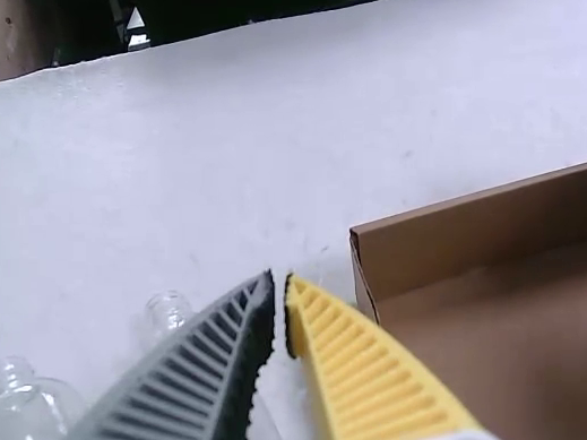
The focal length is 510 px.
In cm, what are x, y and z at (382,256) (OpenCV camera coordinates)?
(3.6, 1.5, 20.6)

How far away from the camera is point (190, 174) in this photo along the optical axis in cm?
31.0

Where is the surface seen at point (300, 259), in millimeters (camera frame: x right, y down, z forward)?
(3, 20, 259)

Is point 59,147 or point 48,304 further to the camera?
point 59,147

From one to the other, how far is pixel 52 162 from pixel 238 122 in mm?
121

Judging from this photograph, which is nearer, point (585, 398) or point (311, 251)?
point (585, 398)

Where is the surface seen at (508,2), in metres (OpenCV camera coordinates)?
(0.175, -0.176, 0.408)

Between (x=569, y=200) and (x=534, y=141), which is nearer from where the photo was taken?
(x=569, y=200)

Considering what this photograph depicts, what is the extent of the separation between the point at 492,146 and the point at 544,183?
0.105 m

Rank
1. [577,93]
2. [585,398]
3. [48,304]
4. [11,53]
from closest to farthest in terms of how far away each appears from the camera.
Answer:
[585,398] < [48,304] < [577,93] < [11,53]

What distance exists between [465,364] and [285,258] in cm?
9.8

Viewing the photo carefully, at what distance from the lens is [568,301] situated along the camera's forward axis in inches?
8.74

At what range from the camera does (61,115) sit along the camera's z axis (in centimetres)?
36.6

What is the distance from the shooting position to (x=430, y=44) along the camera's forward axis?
37.8cm

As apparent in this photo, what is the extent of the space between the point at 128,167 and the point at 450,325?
212 millimetres

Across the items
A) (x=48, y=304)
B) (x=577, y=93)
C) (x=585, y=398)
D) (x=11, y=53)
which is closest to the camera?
(x=585, y=398)

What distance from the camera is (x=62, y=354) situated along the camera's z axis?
238 millimetres

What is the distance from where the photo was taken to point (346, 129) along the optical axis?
32.3 centimetres

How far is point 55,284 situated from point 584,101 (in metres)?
0.327

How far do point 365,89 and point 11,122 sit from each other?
0.823ft

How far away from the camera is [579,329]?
213 millimetres

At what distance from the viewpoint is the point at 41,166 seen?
0.331m

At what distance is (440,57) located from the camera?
1.203ft
